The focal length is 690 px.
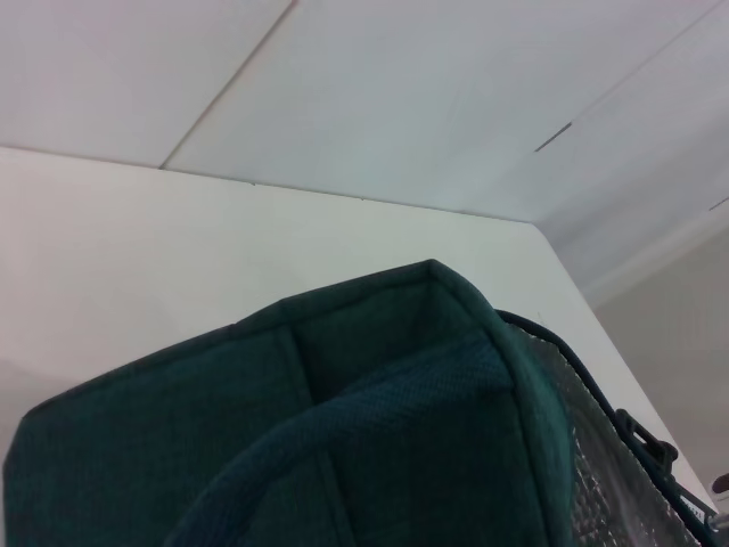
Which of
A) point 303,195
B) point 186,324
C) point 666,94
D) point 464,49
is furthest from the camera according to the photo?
point 666,94

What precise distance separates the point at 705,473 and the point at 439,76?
4.330 feet

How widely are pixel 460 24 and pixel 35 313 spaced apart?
0.30 m

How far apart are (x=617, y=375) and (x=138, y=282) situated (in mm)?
606

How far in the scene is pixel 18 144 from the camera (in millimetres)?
378

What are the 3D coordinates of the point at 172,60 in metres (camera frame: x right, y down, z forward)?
(-0.098, -0.114, 0.370)

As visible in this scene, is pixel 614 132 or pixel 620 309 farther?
pixel 620 309

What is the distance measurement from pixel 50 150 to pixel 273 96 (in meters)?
0.13

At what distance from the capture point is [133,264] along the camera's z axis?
39.3 centimetres

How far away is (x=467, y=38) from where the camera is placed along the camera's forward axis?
18.26 inches

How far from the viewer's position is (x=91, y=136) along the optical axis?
0.40 metres

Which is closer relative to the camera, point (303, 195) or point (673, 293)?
point (303, 195)

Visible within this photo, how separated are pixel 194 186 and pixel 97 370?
16.5cm

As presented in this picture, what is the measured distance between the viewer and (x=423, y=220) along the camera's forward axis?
675 mm

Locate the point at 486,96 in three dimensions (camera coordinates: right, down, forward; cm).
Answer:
(10.0, -14.1, 54.2)

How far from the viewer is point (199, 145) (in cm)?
44.5

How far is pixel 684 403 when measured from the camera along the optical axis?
1506 mm

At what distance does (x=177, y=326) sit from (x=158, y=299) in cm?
1.9

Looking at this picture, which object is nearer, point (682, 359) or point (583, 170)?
point (583, 170)

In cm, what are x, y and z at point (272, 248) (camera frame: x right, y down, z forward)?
(-6.0, -2.0, 48.9)

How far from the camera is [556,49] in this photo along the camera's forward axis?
0.53 m

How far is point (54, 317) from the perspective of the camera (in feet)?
1.12

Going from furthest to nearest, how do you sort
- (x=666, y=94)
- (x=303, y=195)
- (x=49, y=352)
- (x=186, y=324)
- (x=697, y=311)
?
(x=697, y=311) → (x=666, y=94) → (x=303, y=195) → (x=186, y=324) → (x=49, y=352)
